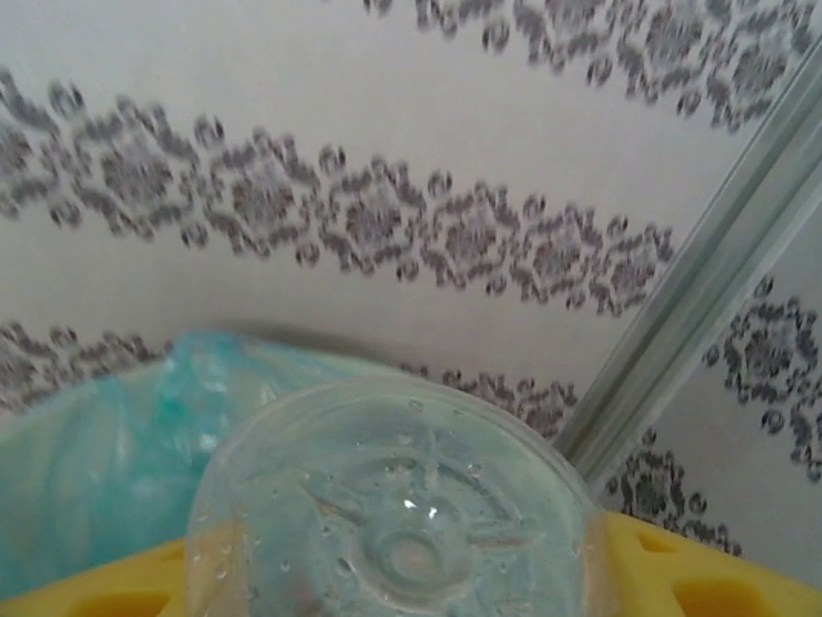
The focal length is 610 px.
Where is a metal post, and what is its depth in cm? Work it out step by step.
Position in the image: (750, 195)
Endpoints: (715, 197), (787, 246)
Size in pixels = sqrt((787 - 715)^2 + (246 - 197)^2) = 87 px
Real size: about 5.0 cm
Distance from the camera = focal length * real size / size in pixels = 610 * 5.0 / 87 = 35.1 cm
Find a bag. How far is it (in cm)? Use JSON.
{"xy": [68, 441], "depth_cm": 22.0}
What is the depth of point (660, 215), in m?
0.37
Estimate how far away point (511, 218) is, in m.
0.35
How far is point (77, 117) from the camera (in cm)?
26.5
